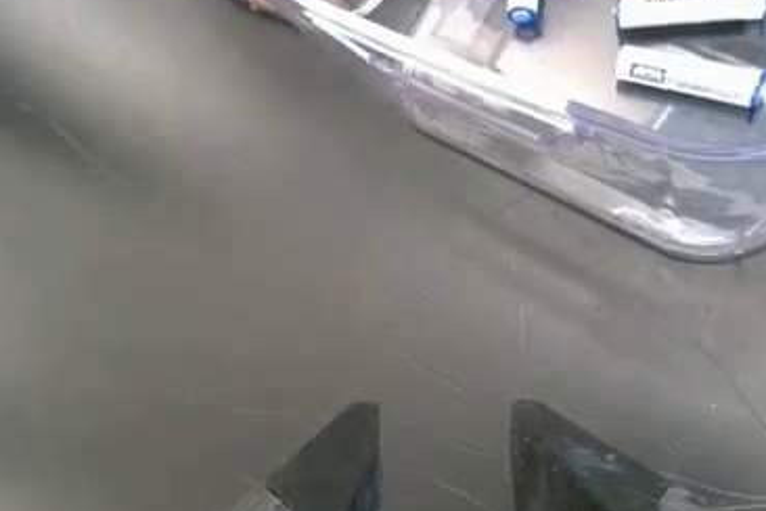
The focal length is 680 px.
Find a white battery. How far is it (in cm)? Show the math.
Location: (666, 70)
Opposite edges: (619, 58), (760, 90)
Size in pixels = √((760 - 619)² + (90 - 58)²) = 145 px
Physical size ≈ 4.2 cm
Depth = focal length · physical size / size in pixels = 680 · 4.2 / 145 = 19.7 cm
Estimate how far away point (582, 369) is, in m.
0.214
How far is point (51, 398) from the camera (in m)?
0.310
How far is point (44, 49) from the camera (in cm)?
36.0
